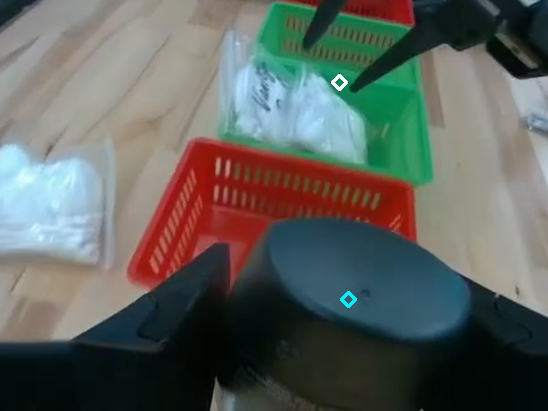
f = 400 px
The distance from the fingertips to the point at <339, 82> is twenty-seven centimetres.
